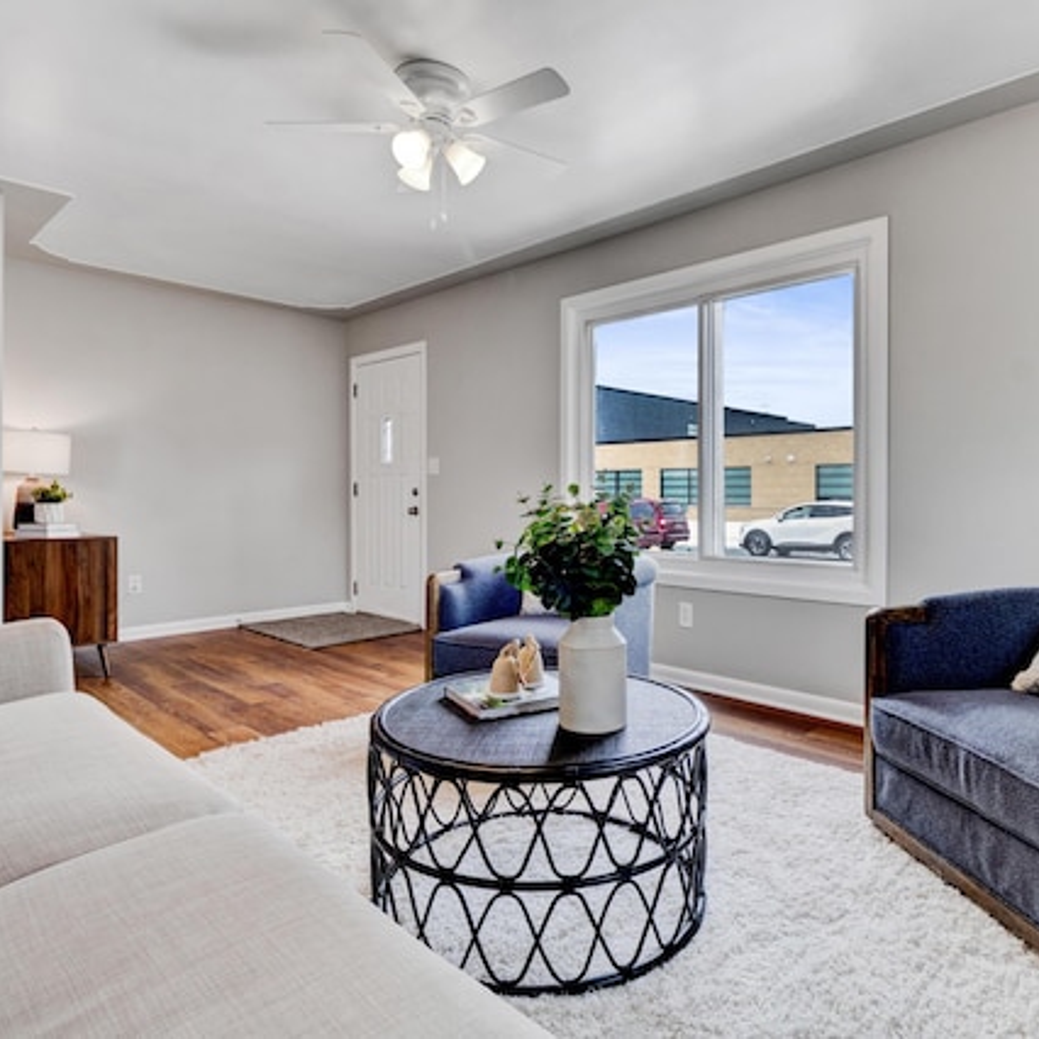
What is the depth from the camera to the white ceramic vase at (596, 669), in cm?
172.6
